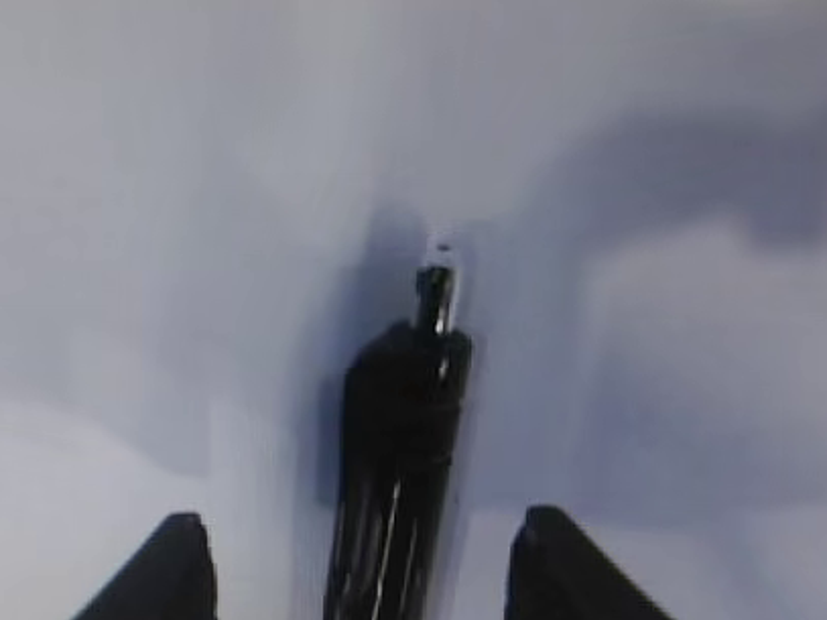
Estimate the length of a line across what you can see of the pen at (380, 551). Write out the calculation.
Actual size ≈ 1.4 cm
Edge pixels: (334, 544), (432, 560)
Size in pixels = √((432 - 334)² + (560 - 544)²) = 99 px
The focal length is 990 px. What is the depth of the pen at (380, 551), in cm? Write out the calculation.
Depth = focal length · actual size / size in pixels = 990 · 1.4 / 99 = 14.0 cm
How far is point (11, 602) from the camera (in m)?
0.151
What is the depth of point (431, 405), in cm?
13.0
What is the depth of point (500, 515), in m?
0.144
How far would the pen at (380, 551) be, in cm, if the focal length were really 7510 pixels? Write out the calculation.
Depth = focal length · actual size / size in pixels = 7510 · 1.4 / 99 = 106.2 cm
